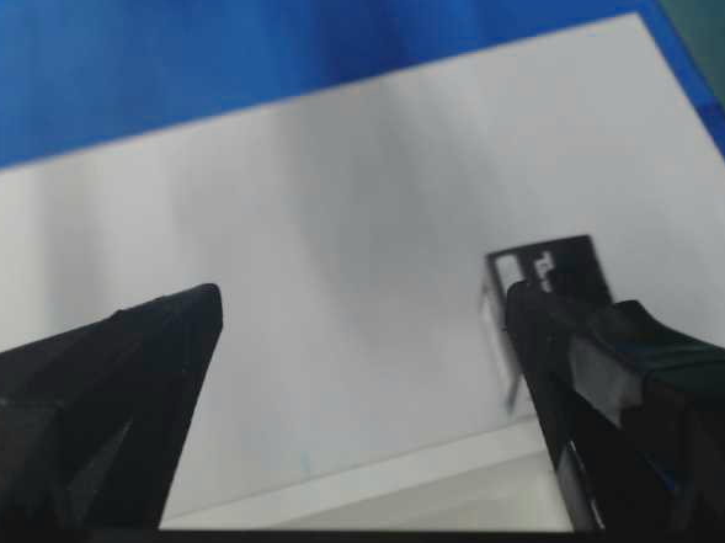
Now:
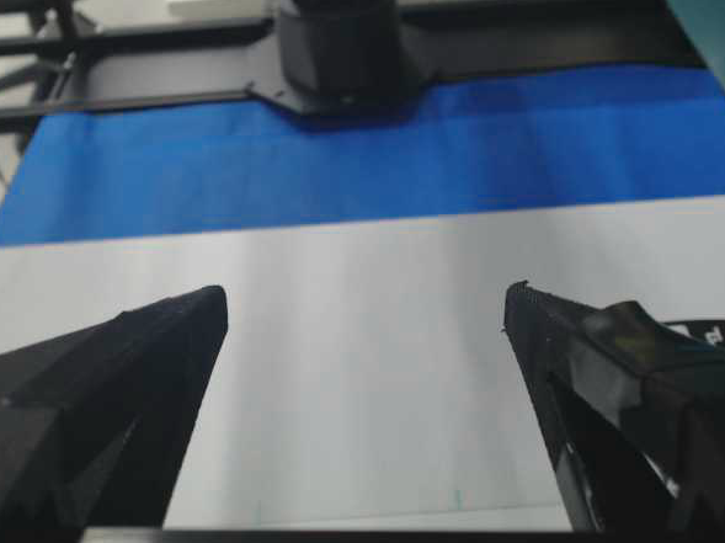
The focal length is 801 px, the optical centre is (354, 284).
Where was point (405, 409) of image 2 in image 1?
[246, 366]
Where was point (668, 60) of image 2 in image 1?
out of view
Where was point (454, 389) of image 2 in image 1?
[295, 332]
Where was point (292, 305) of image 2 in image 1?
[107, 255]
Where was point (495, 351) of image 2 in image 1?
[334, 276]
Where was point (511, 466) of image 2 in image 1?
[361, 415]
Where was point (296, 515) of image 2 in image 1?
hidden
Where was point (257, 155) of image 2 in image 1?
[49, 23]
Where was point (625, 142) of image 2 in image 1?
out of view
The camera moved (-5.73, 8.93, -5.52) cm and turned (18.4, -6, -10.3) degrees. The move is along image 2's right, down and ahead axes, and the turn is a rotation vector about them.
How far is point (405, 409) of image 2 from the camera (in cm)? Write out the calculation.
Match in image 1: (246, 366)
Lens distortion: small
Without the rotation = (246, 366) rotated by (-18.4, 6, 10.3) degrees = (287, 626)
Parallax in y = 626 - 409 = 217 px
Pixels from centre = 626 - 284 = 342 px
Depth = (focal length * move down - pixels from centre * move ahead) / parallax = (801 * 8.93 - 342 * (-5.52)) / 217 = (7152.93 - (-1887.84)) / 217 = 9040.77 / 217 = 41.7 cm
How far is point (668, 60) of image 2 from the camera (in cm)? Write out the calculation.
Match in image 1: out of view, so can't triangulate
Depth ≈ 78.0 cm
